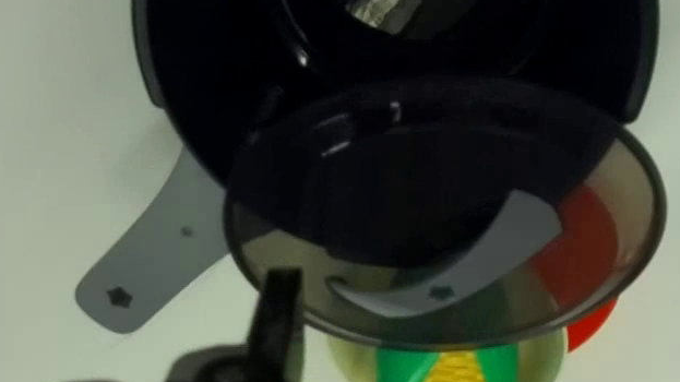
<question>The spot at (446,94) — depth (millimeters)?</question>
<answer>171 millimeters</answer>
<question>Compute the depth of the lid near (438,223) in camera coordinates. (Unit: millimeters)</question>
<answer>192 millimeters</answer>
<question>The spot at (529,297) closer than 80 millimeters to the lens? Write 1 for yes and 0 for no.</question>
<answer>0</answer>
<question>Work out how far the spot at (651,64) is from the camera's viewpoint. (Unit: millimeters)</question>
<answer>175 millimeters</answer>
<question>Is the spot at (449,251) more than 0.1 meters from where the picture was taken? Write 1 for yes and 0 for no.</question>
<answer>1</answer>
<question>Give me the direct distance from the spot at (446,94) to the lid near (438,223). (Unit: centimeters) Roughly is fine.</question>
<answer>4 centimeters</answer>
